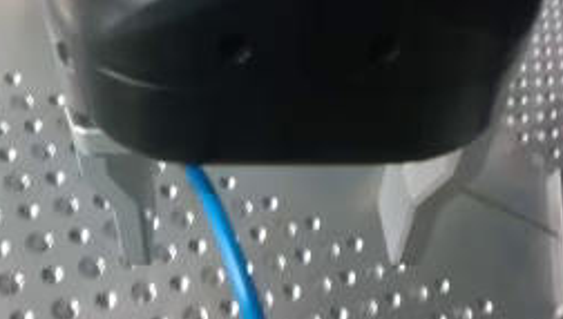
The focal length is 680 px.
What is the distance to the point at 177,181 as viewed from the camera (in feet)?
0.894

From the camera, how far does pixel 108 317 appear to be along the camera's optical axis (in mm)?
216

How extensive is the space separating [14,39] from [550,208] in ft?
0.898

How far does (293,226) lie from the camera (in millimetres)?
281

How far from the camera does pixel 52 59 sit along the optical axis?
0.298m

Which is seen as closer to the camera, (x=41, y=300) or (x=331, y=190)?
(x=41, y=300)

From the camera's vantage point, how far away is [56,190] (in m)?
0.246

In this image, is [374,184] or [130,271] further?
[374,184]

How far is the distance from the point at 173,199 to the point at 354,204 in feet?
0.278

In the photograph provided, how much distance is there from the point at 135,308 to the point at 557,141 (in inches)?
11.30

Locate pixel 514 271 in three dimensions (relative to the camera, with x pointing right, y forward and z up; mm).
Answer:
(104, 314, -51)

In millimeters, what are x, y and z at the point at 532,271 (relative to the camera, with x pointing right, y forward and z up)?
(114, 318, -51)

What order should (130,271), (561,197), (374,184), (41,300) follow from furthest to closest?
(561,197)
(374,184)
(130,271)
(41,300)

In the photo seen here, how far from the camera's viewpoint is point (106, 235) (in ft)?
0.788

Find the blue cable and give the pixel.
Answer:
(246, 306)

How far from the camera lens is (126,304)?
0.223 metres

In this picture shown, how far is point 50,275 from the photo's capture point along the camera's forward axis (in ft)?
0.719

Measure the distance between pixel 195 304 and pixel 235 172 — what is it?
73 mm
